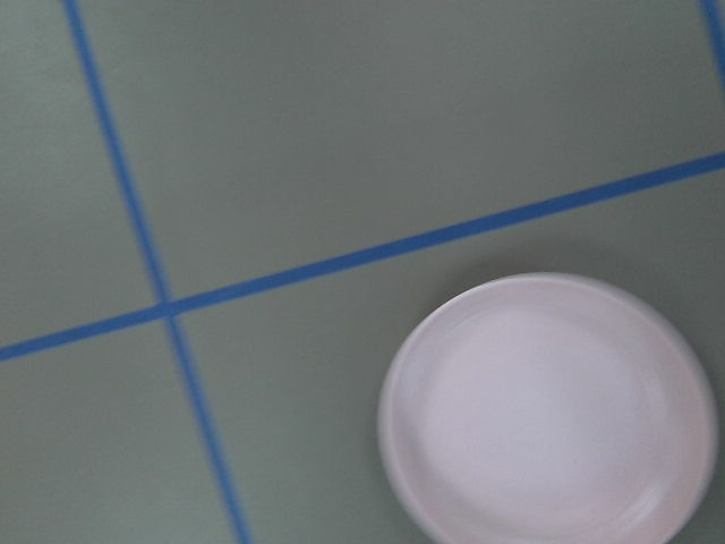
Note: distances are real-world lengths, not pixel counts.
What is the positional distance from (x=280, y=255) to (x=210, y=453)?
15.3cm

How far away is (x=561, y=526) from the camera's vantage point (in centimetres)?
34.6

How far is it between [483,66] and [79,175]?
0.290m

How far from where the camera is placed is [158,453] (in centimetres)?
38.4

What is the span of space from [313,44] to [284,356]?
0.213m

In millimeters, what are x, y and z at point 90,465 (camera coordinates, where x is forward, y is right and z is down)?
(390, -203, 142)

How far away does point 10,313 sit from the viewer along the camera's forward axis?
1.275 feet

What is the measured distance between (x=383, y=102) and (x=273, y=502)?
29.0cm

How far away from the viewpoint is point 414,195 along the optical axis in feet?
1.155

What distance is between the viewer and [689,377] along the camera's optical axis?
0.331 metres

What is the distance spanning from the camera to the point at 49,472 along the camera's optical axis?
15.53 inches

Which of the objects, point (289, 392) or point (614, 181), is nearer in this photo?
point (614, 181)

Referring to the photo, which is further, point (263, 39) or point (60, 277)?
point (60, 277)

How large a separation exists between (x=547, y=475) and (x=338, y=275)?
19.3cm

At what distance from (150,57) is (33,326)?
21.4 cm

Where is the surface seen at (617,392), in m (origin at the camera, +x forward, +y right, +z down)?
(0.339, 0.165, 0.076)

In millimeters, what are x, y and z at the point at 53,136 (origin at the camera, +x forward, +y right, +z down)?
(375, -221, -99)

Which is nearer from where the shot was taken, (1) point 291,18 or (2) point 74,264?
(1) point 291,18

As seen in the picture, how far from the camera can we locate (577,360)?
1.120 ft

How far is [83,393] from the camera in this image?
38.7cm

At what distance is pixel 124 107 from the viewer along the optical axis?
368mm
